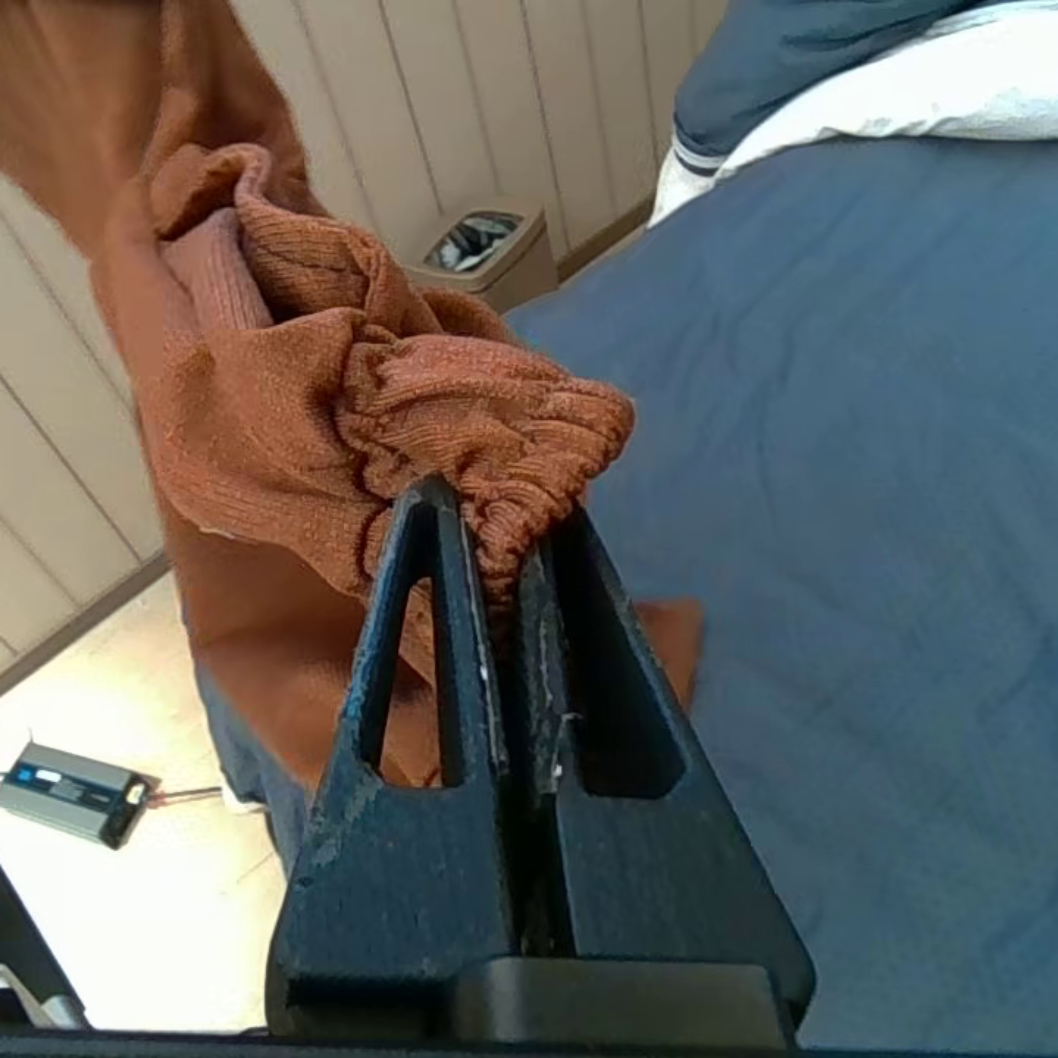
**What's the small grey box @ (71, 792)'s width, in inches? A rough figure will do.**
4 in

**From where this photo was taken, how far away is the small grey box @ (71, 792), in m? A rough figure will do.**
1.39 m

